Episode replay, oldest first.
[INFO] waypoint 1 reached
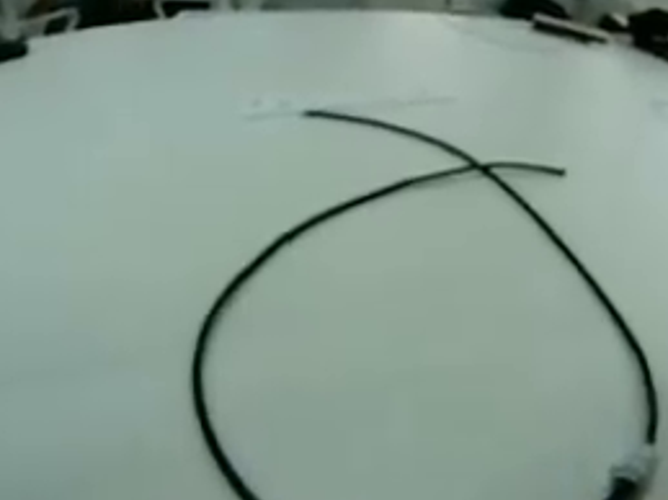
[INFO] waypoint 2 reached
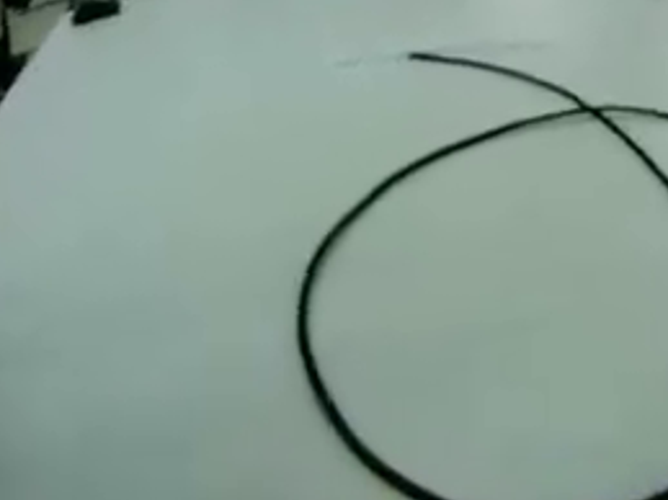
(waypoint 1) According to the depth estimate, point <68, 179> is 48 centimeters from the camera.
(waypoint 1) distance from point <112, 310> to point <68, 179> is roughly 20 centimeters
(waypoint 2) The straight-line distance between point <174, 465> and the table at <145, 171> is 28 centimeters.
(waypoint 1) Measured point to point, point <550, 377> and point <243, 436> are 18 centimeters apart.
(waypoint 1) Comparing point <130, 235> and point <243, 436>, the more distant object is point <130, 235>.
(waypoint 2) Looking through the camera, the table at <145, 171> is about 45 centimeters away.
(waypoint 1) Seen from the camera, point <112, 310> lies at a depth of 34 centimeters.
